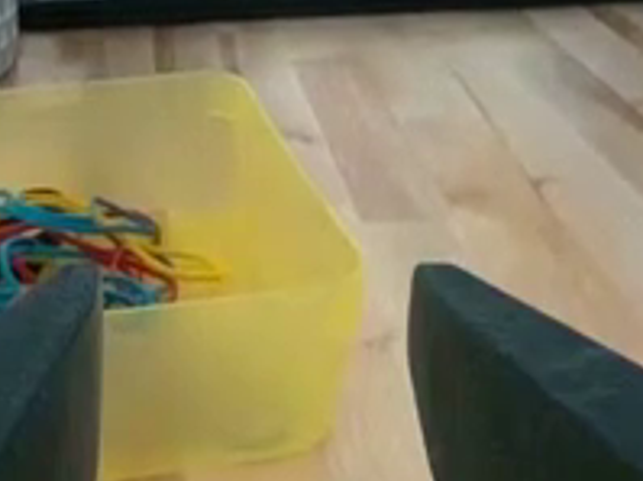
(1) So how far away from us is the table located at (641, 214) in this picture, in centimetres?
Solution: 40.4 cm
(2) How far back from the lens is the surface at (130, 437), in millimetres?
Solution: 283 mm
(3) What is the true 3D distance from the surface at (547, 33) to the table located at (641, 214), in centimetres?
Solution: 18.3 cm
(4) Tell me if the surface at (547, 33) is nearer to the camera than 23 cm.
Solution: no
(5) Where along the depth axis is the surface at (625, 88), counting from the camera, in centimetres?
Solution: 50.6 cm
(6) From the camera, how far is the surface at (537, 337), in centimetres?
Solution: 9.1 cm
